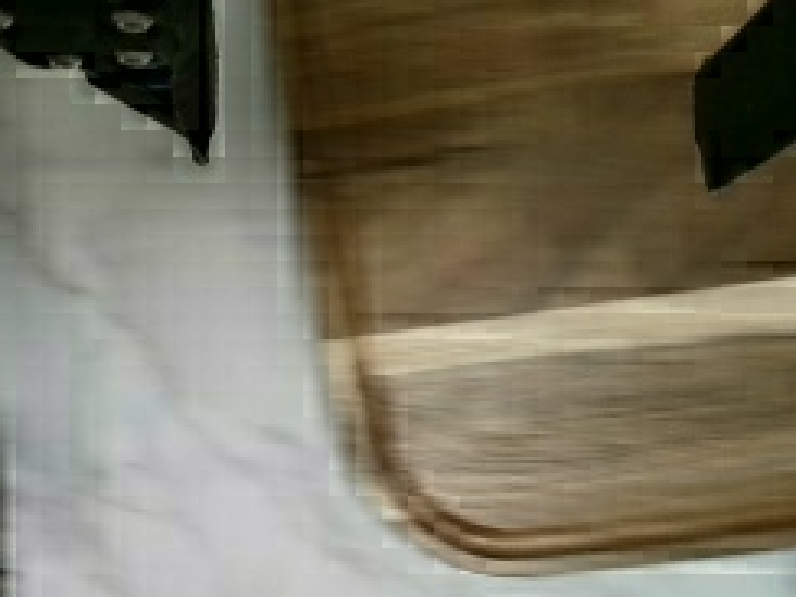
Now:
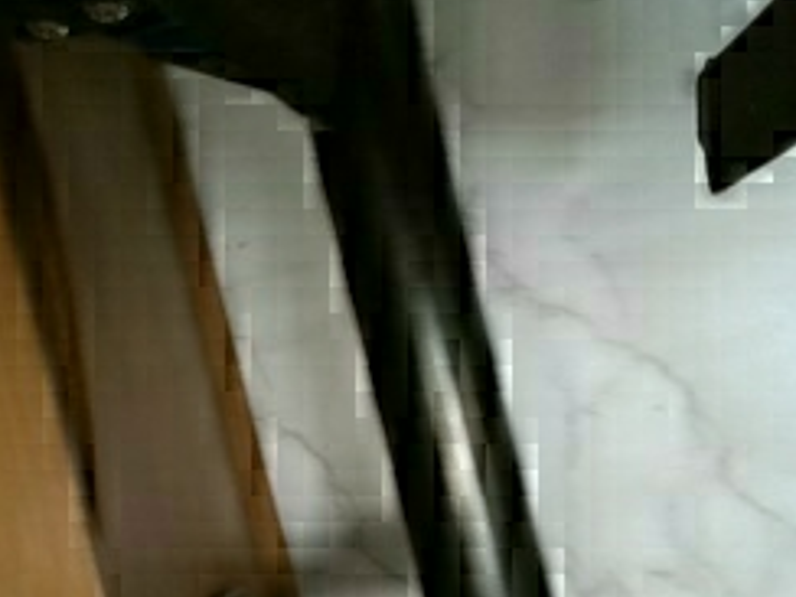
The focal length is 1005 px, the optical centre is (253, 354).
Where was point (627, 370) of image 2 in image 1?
[120, 332]
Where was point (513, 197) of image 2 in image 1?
[56, 217]
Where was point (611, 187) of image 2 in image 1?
[115, 216]
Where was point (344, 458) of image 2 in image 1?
out of view
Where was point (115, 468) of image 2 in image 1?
out of view
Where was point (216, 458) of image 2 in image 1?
out of view
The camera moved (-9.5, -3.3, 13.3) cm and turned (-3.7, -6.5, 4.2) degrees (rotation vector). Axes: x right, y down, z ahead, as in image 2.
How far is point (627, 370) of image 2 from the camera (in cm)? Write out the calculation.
Same point in image 1: (120, 332)
Lens distortion: small
With the camera's turn undone = (120, 332) rotated by (3.7, 6.5, -4.2) degrees = (231, 273)
Shift in x = 231 - 627 = -396 px
Pixels from centre = 231 - 253 = -22 px
Depth = (focal length * move right - pixels from centre * move ahead) / shift = (1005 * (-9.5) - (-22) * 13.3) / (-396) = (-9547.5 - (-292.6)) / (-396) = -9254.9 / (-396) = 23.4 cm
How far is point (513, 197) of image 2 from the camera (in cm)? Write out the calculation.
Same point in image 1: (56, 217)
Lens distortion: small
With the camera's turn undone = (56, 217) rotated by (3.7, 6.5, -4.2) degrees = (159, 164)
Shift in x = 159 - 513 = -354 px
Pixels from centre = 159 - 253 = -94 px
Depth = (focal length * move right - pixels from centre * move ahead) / shift = (1005 * (-9.5) - (-94) * 13.3) / (-354) = (-9547.5 - (-1250.2)) / (-354) = -8297.3 / (-354) = 23.4 cm
